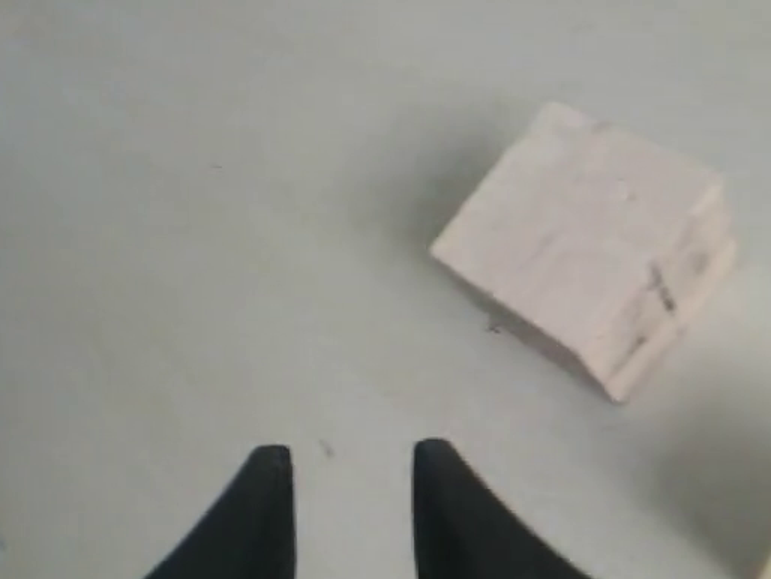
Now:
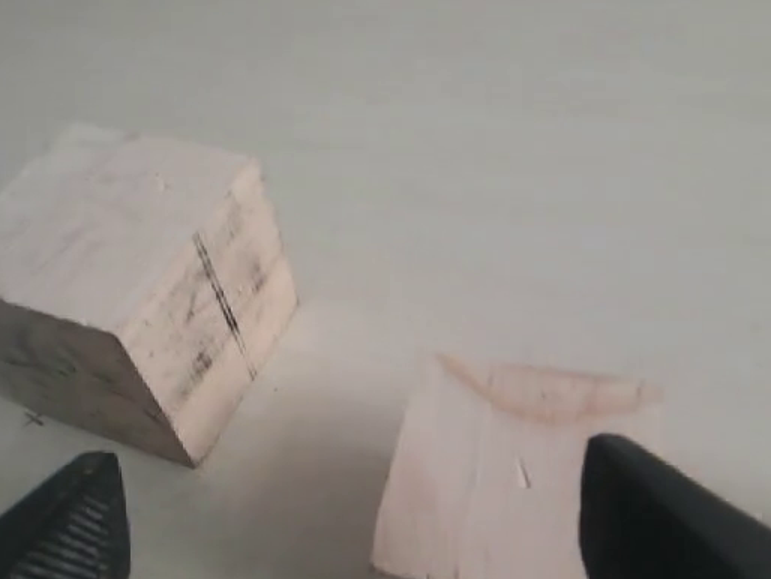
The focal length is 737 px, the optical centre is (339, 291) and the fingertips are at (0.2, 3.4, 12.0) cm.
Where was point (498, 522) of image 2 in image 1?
out of view
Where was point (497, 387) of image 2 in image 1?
out of view
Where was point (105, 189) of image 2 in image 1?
[576, 191]
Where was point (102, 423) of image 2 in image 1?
[546, 350]
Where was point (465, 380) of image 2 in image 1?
out of view
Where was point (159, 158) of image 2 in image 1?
[628, 161]
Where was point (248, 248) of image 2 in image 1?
[697, 247]
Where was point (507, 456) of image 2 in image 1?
out of view
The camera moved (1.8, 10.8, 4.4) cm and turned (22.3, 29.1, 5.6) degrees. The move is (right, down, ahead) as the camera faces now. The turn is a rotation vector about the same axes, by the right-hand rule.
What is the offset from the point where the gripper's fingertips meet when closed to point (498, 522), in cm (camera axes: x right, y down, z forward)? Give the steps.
In image 1: out of view, so can't triangulate
Estimated depth: about 16.3 cm
Right of the camera = (x - centre x) * depth / focal length = (498 - 339) * 16.3 / 737 = 3.5 cm
Down from the camera = (y - centre y) * depth / focal length = (522 - 291) * 16.3 / 737 = 5.1 cm
From the fingertips = (right, down, depth) - fingertips = (3.5, 5.1, 16.3) - (0.2, 3.4, 12.0) = (3.3, 1.7, 4.3) cm
If I closed now, would that point be between the fingertips? no
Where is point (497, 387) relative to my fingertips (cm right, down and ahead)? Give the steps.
In image 1: out of view, so can't triangulate
Estimated depth: about 18.6 cm
Right of the camera = (x - centre x) * depth / focal length = (497 - 339) * 18.6 / 737 = 4.0 cm
Down from the camera = (y - centre y) * depth / focal length = (387 - 291) * 18.6 / 737 = 2.4 cm
From the fingertips = (right, down, depth) - fingertips = (4.0, 2.4, 18.6) - (0.2, 3.4, 12.0) = (3.8, -1.0, 6.6) cm
If I closed now, would that point be between the fingertips? no
